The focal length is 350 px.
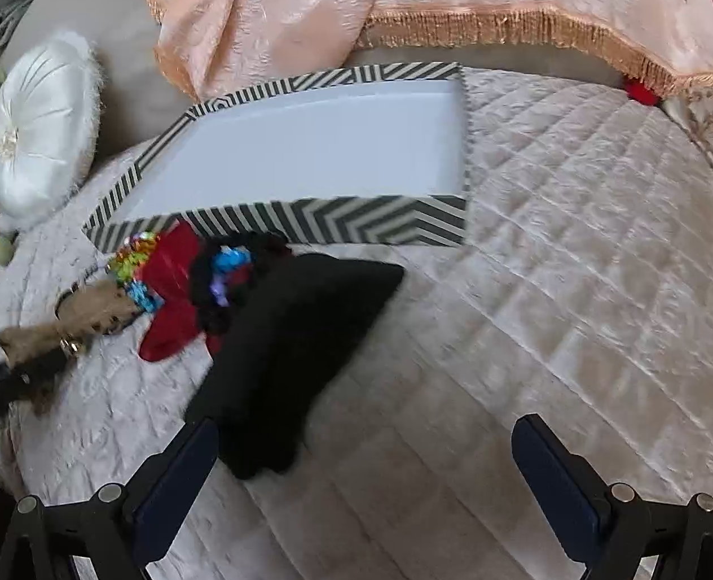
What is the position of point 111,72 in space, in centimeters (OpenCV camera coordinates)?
(-44.3, -41.1, 42.4)

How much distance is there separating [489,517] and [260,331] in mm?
115

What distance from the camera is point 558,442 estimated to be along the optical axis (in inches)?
3.16

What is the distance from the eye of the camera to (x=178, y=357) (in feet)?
0.591

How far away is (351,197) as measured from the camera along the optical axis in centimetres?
17.0

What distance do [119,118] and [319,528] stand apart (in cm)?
73.7

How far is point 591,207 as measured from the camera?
0.616 ft

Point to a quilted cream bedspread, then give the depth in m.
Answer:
[554, 314], 0.150 m

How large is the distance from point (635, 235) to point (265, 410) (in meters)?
0.230

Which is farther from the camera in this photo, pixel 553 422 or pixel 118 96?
pixel 118 96

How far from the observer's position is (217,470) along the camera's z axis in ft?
0.439

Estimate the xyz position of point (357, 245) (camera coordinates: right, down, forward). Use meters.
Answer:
(0.000, -0.026, 0.202)

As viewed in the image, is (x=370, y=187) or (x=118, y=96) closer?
(x=370, y=187)

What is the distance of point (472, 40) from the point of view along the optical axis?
32.8 centimetres

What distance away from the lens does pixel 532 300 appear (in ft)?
0.517

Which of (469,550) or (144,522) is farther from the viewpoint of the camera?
(469,550)

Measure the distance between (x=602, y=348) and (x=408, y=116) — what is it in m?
0.252

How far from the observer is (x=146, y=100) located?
19.07 inches
